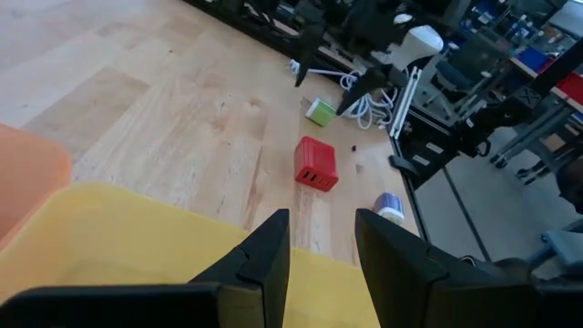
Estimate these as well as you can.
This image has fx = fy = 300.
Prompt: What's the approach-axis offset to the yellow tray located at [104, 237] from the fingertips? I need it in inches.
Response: 2.0 inches

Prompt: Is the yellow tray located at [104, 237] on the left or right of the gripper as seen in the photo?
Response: left

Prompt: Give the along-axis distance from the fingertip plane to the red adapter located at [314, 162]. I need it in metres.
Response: 0.219 metres

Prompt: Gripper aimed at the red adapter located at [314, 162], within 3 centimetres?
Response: no

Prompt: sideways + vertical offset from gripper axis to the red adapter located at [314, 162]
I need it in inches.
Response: right: 0.5 inches, then down: 2.1 inches

